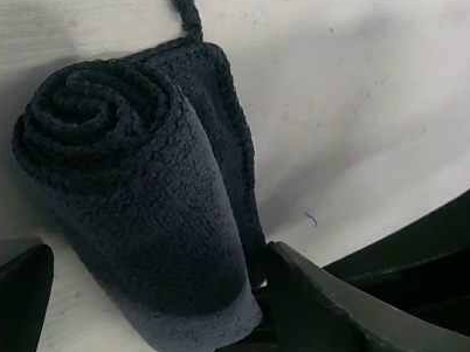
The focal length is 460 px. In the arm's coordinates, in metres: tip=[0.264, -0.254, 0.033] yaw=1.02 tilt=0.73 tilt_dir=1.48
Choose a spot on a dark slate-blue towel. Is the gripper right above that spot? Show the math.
Dark slate-blue towel: at (133, 145)
Where the gripper would land: (159, 248)
Error right in the picture ~ -0.017 m
Error up in the picture ~ 0.049 m
Picture right, in the arm's axes = (cos(yaw), sin(yaw)) = (cos(1.02), sin(1.02)) = (0.523, 0.852)
Picture up, in the arm's axes = (-sin(yaw), cos(yaw)) = (-0.852, 0.523)
Move = error right * picture right + error up * picture up = -0.017 * (0.523, 0.852) + 0.049 * (-0.852, 0.523) = (-0.051, 0.011) m
Goal = tip + move = (0.264, -0.254) + (-0.051, 0.011) = (0.213, -0.243) m
Length of the move = sqrt((-0.051)**2 + 0.011**2) = 0.052 m
Lined up (within 0.02 m)? 0.052 >= 0.02, so no
